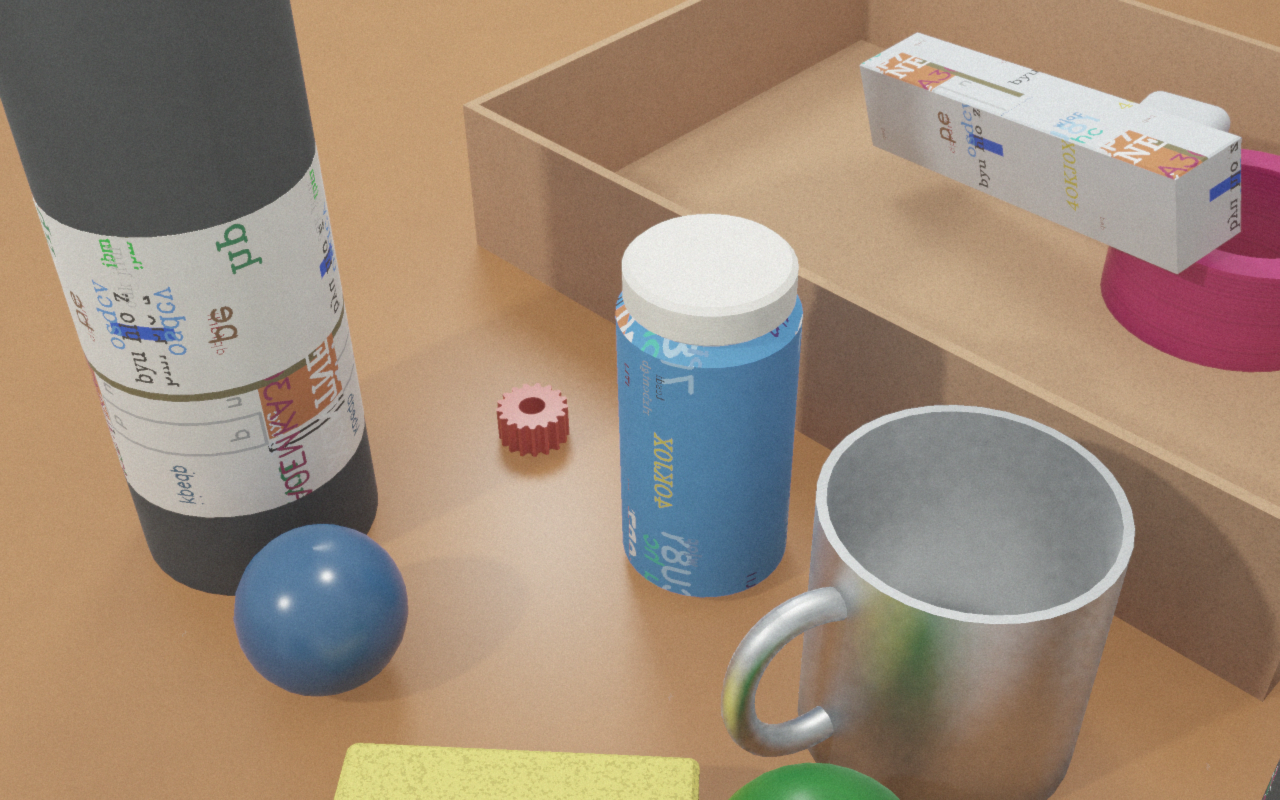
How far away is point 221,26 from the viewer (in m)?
0.399

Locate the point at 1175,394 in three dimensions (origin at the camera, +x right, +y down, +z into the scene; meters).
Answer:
(0.222, -0.002, 0.601)

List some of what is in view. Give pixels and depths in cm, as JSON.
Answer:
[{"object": "gear", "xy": [533, 419], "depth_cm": 57.6}, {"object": "ball", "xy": [321, 610], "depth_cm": 45.4}]

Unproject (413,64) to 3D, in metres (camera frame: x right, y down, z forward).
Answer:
(-0.132, -0.196, 0.845)

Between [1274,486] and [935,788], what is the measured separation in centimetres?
21.7

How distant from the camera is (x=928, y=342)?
514 millimetres

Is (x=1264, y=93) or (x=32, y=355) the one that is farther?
(x=1264, y=93)

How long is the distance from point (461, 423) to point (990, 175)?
0.852ft

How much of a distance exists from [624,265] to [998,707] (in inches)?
6.86

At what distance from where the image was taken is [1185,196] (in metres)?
0.558

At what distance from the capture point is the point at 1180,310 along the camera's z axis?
0.606 meters

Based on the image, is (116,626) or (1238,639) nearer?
(1238,639)

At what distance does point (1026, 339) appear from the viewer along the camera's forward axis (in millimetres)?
631

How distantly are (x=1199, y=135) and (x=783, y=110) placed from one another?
269 mm

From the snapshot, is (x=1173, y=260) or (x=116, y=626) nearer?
(x=116, y=626)

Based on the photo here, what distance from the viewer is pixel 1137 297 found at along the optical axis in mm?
622

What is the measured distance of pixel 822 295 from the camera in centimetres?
54.1

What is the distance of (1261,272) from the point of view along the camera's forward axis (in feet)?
1.917
